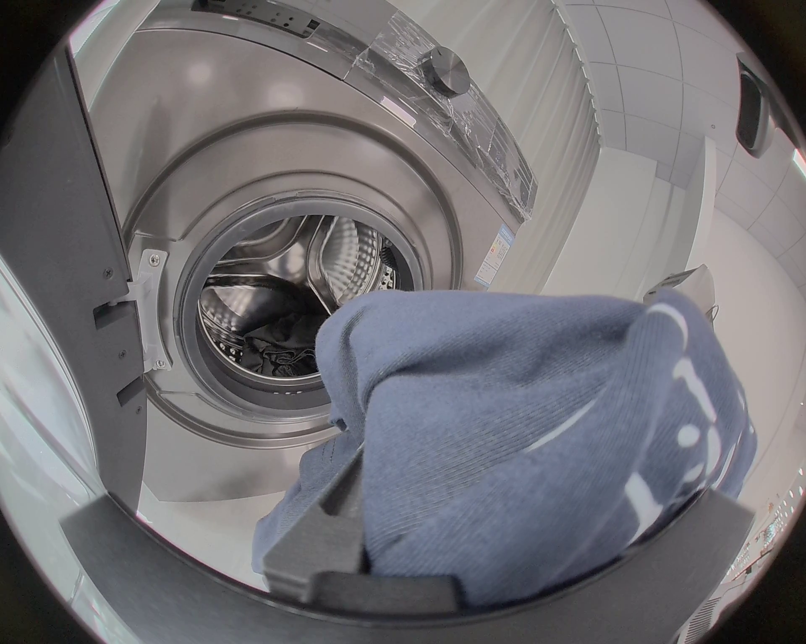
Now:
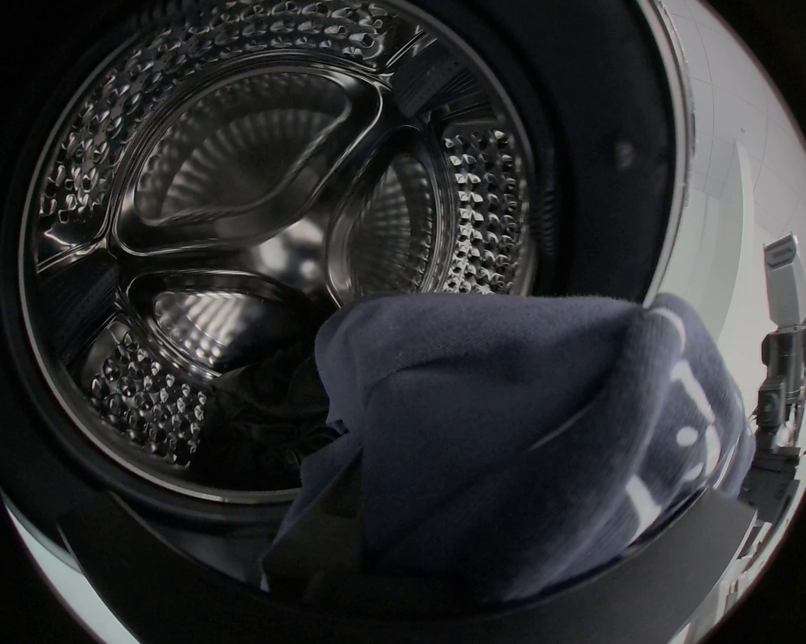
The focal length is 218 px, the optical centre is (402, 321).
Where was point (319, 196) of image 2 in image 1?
[301, 230]
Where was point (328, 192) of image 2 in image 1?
[306, 228]
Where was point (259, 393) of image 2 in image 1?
[275, 336]
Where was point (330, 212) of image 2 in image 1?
[308, 238]
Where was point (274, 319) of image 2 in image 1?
[277, 300]
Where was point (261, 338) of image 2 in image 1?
[269, 312]
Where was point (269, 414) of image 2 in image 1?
[281, 346]
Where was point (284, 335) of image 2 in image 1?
[283, 309]
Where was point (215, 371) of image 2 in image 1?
[238, 335]
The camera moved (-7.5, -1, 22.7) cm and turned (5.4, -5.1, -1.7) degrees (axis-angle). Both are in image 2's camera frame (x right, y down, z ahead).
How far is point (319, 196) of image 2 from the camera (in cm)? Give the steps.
In image 1: (301, 230)
Lens distortion: too large to triangulate
Depth by eye ≈ 22.3 cm
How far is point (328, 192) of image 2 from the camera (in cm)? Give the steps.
In image 1: (306, 228)
Lens distortion: too large to triangulate
Depth by eye ≈ 22.7 cm
